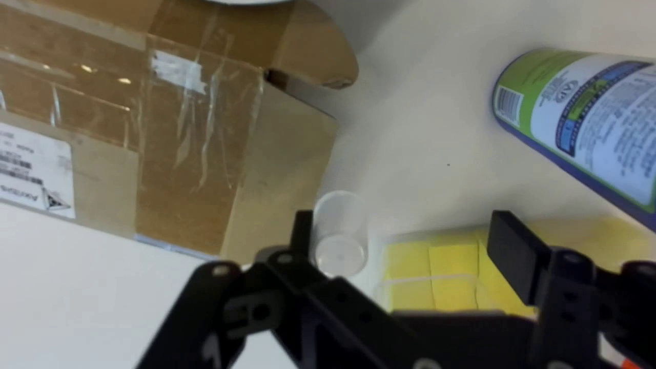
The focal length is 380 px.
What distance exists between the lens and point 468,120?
0.748 feet

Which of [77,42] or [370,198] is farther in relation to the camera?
[370,198]

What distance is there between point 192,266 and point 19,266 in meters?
0.140

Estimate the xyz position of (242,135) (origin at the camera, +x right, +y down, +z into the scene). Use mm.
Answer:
(-42, -24, 175)

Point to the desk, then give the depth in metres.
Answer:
(415, 138), 0.234 metres

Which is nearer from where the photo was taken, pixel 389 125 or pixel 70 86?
pixel 70 86

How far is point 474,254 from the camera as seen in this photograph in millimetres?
242

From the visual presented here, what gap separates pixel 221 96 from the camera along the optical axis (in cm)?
16.7

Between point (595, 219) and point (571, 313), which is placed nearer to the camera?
point (571, 313)

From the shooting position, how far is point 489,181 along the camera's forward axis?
24.3 centimetres

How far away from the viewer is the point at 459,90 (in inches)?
8.71

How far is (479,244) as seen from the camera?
0.797ft

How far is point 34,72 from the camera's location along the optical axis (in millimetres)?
164

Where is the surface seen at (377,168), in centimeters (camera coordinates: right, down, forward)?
(3.0, -1.1, 24.4)

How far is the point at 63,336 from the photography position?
323mm

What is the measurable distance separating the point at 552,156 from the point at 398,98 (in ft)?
0.303

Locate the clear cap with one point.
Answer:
(339, 233)

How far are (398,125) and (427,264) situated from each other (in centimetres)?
9.4

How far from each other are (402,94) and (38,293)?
0.324 m
